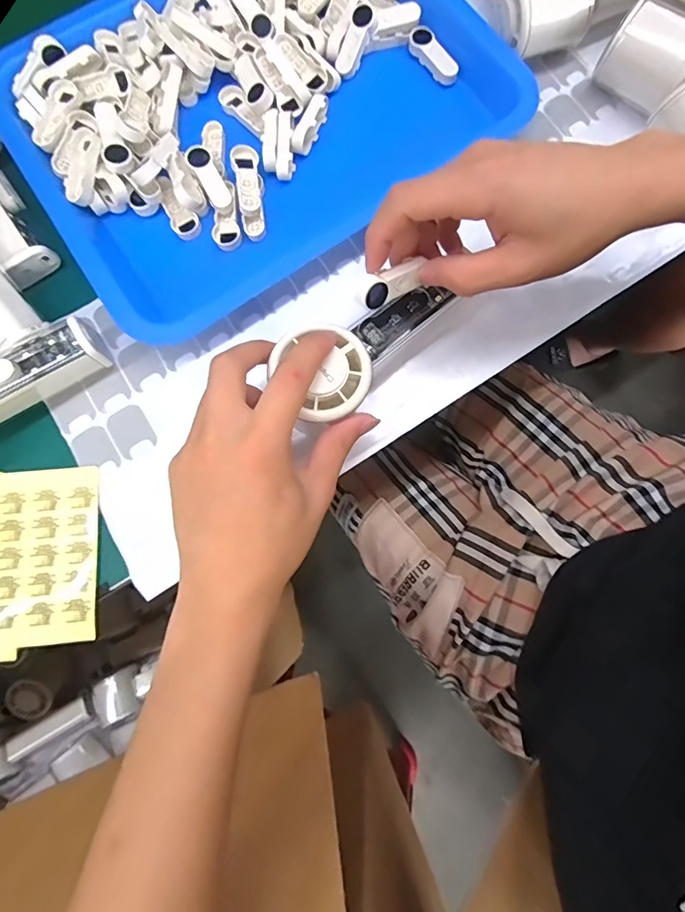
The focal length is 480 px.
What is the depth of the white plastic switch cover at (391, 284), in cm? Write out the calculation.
Opposite edges: (359, 297), (425, 263)
Real size ≈ 4.1 cm
Size in the image = sqrt((425 - 359)^2 + (297 - 263)^2) = 74 px
Depth = focal length * real size / size in the image = 480 * 4.1 / 74 = 26.6 cm
